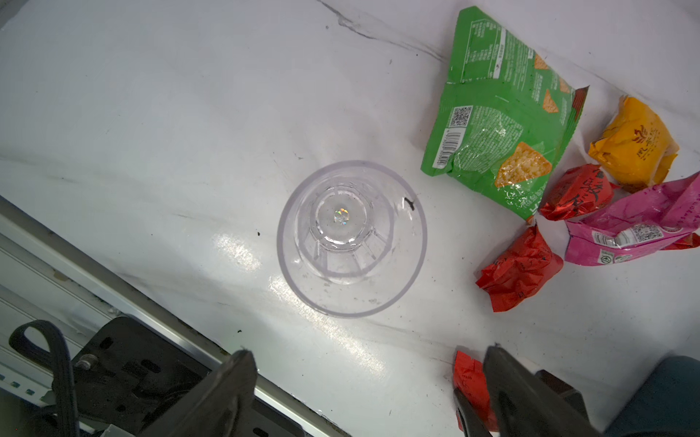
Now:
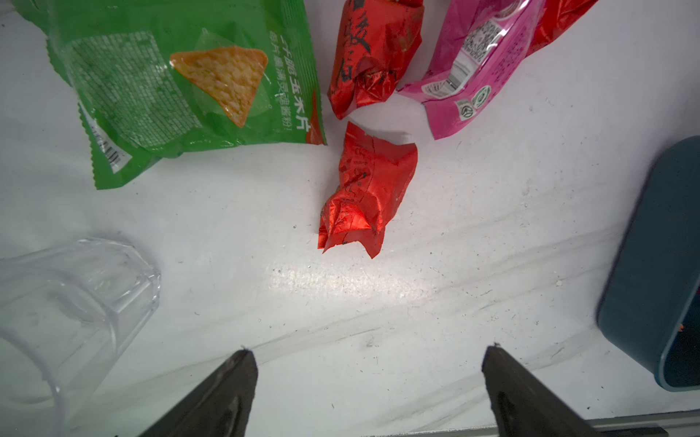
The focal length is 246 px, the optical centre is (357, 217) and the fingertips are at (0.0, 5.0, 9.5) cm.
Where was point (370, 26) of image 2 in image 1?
[602, 190]
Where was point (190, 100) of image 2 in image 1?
[497, 161]
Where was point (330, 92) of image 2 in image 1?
[555, 203]
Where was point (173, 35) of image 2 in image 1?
[529, 135]
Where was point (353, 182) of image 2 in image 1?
[535, 257]
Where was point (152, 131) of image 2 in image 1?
[468, 161]
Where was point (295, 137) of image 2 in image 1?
[520, 212]
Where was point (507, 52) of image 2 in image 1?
[654, 247]
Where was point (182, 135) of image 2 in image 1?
[470, 170]
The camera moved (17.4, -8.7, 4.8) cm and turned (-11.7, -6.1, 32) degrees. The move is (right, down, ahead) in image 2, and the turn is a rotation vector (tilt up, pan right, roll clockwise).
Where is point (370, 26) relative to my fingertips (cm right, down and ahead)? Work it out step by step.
Same point in image 1: (602, 190)
Lens distortion: small
With the camera's turn undone = (602, 190) rotated by (11.7, 6.1, -32) degrees = (610, -36)
Parallax in x = 610 - 370 = 240 px
Pixels from centre = 610 - 357 = 253 px
Depth = (focal length * move right - pixels from centre * move ahead) / parallax = (246 * 17.4 - 253 * 4.8) / 240 = (4280.4 - 1214.4) / 240 = 3066 / 240 = 12.8 cm
Right of the camera ~ 0.7 cm
Down from the camera ~ -9.4 cm
Offset = (right, down, depth) - fingertips = (0.7, -9.4, 12.8) - (0.0, 5.0, 9.5) = (0.7, -14.4, 3.3) cm
Between the fingers? no
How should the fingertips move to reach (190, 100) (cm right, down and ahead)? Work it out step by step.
Same point in image 1: (497, 161)
Lens distortion: small
With the camera's turn undone = (497, 161) rotated by (11.7, 6.1, -32) degrees = (474, 13)
Parallax in x = 474 - 190 = 284 px
Pixels from centre = 474 - 357 = 117 px
Depth = (focal length * move right - pixels from centre * move ahead) / parallax = (246 * 17.4 - 117 * 4.8) / 284 = (4280.4 - 561.6) / 284 = 3718.8 / 284 = 13.1 cm
Right of the camera ~ -8.9 cm
Down from the camera ~ -5.9 cm
Offset = (right, down, depth) - fingertips = (-8.9, -5.9, 13.1) - (0.0, 5.0, 9.5) = (-8.9, -10.9, 3.6) cm
Between the fingers? no
